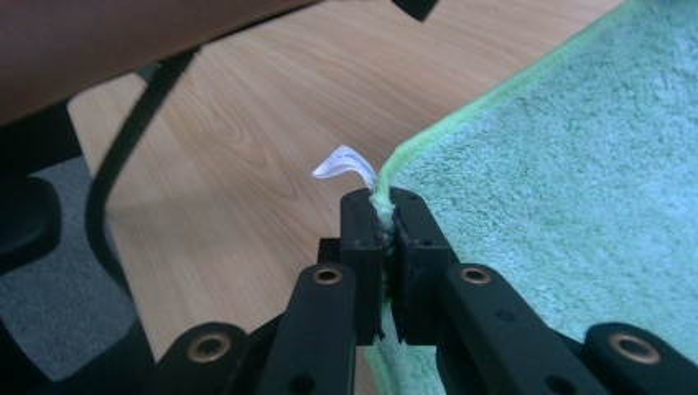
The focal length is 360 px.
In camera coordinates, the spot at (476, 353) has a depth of 5.5 cm.
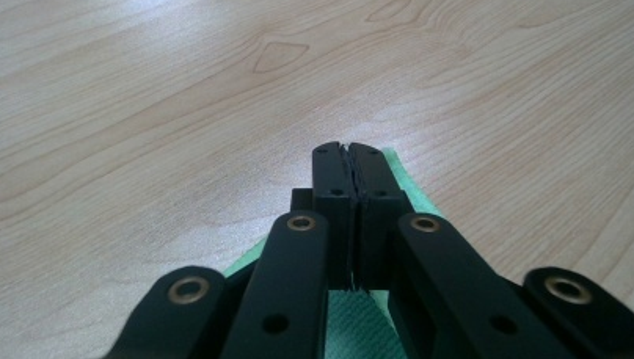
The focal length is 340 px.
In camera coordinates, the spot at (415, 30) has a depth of 18.1 cm.
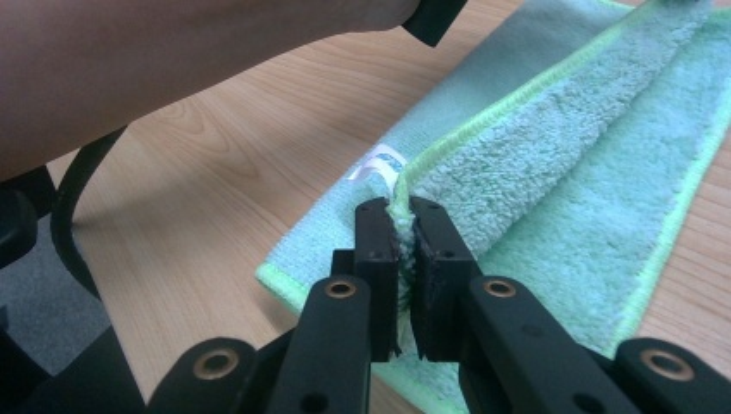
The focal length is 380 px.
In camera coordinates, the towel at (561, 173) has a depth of 14.7 cm.
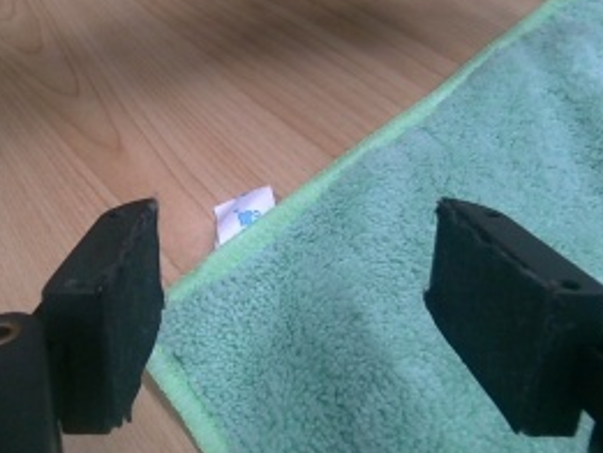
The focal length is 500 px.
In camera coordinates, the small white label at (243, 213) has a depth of 16.3 cm.
